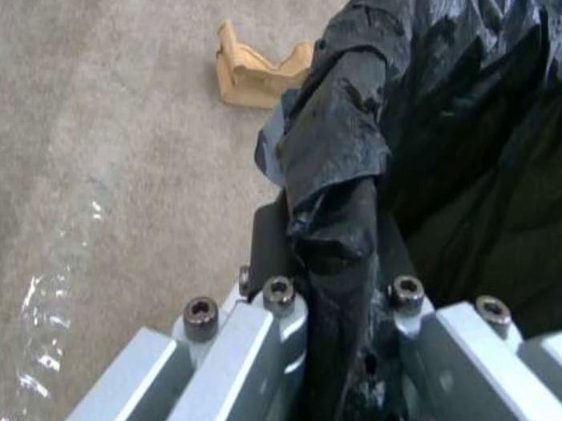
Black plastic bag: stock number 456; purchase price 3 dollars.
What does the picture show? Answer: A robotic gripper is holding the gathered edge of a black plastic bag above a speckled, greyish-tan surface.
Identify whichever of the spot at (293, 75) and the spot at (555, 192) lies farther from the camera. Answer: The spot at (293, 75).
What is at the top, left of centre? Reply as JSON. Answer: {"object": "tan piece that looks like torn cardboard or paper"}
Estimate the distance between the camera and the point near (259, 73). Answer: 58.8 cm.
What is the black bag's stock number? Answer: The black bag's stock number is 456.
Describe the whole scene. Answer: A metal gripper with visible bolts reaches in from the bottom and pinches a crumpled black plastic bag that spreads to the upper right. Below it is a speckled greyish-tan surface with a tan, torn-looking piece on it. Some shiny, clear-looking streaks show at the lower left.
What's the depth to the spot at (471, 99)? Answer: 16.3 cm.
